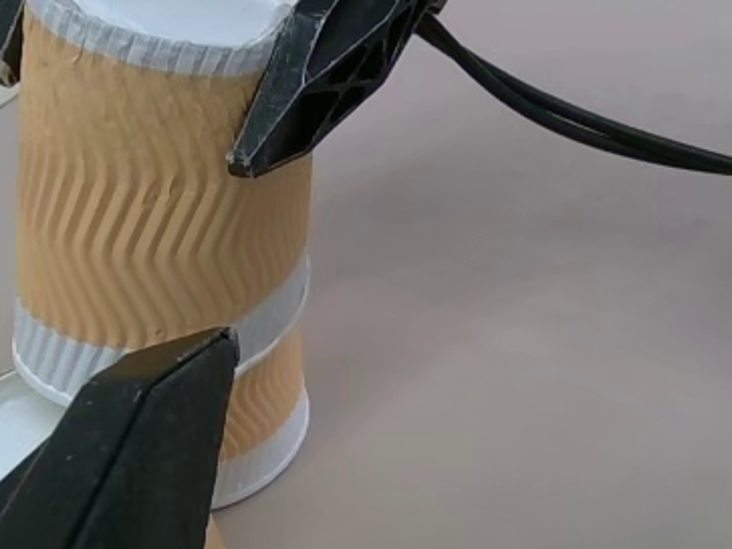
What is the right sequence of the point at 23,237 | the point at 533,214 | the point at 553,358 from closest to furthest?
the point at 23,237
the point at 553,358
the point at 533,214

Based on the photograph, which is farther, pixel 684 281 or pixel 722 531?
pixel 684 281

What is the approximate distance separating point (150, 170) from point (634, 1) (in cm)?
51.9

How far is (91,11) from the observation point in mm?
152

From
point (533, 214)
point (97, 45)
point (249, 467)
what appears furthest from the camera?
point (533, 214)

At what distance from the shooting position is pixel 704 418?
0.951ft

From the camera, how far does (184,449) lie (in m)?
0.08

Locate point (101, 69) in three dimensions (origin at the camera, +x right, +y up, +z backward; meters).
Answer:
(-0.048, 0.037, -0.151)

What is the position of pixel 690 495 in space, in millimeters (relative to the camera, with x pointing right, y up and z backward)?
(112, -77, -264)

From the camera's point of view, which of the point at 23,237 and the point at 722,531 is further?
the point at 722,531

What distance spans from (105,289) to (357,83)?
0.07 meters

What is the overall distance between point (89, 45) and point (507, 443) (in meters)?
0.19

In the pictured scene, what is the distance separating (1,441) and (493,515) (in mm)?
149

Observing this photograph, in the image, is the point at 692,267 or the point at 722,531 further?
the point at 692,267

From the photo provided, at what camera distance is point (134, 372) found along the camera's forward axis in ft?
0.27

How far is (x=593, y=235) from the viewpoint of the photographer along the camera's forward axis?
0.37 meters

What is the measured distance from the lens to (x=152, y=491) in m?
0.07

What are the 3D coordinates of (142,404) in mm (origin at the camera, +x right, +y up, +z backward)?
(-21, -12, -75)

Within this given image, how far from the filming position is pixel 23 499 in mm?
65

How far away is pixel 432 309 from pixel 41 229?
0.18 meters

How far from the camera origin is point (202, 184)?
0.16 meters

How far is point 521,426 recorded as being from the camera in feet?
0.93

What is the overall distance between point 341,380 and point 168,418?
219mm
